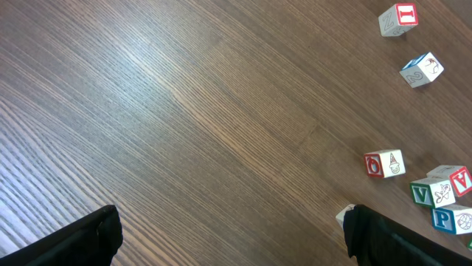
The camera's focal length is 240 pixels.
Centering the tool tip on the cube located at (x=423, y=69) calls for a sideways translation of 24.3 centimetres right.
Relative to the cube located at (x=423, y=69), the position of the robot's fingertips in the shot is lower.
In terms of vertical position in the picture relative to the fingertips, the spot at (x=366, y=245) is further down.
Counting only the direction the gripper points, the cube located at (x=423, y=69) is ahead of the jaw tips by 24.3 centimetres.
